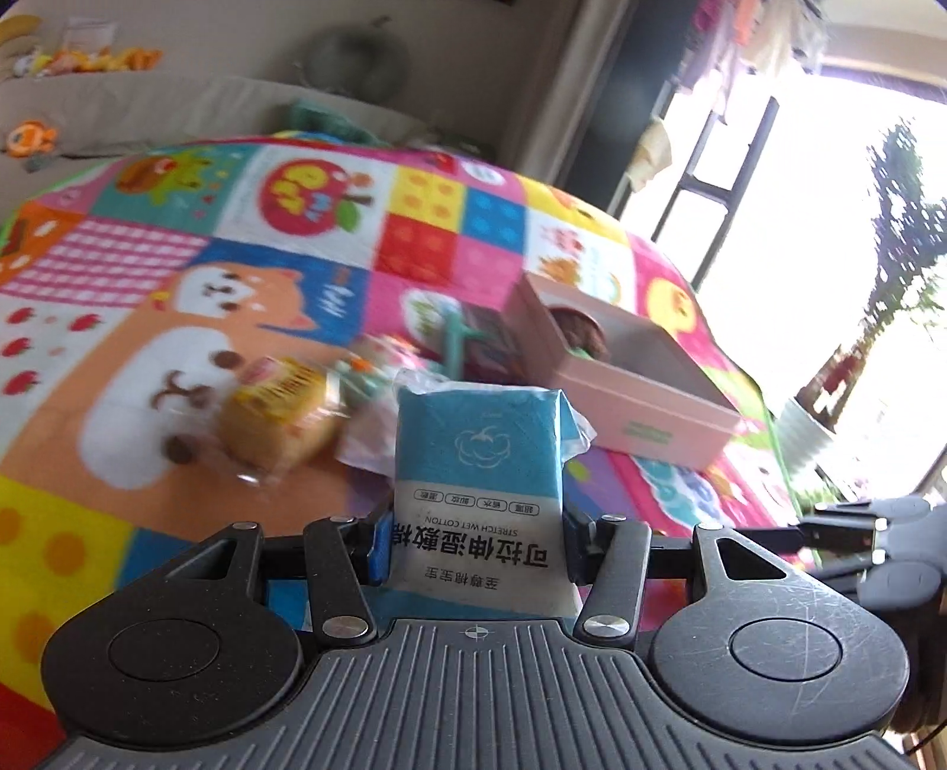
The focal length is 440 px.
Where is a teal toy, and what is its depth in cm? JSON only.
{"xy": [452, 343], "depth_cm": 34.5}
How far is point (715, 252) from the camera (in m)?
2.455
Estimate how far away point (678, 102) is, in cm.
287.7
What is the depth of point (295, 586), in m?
0.160
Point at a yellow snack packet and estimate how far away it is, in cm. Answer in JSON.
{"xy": [277, 414], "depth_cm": 19.5}
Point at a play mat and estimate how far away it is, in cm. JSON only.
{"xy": [148, 368], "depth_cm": 22.3}
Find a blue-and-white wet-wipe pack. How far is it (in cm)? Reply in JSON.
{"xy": [479, 474], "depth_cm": 12.5}
